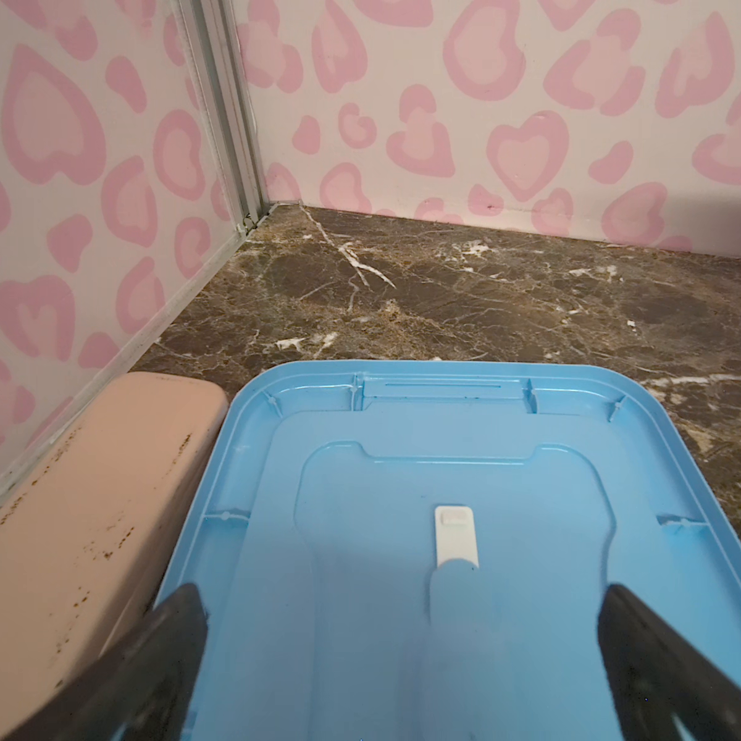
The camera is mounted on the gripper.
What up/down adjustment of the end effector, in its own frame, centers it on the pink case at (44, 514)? 0.043 m down
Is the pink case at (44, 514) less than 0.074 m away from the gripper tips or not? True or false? False
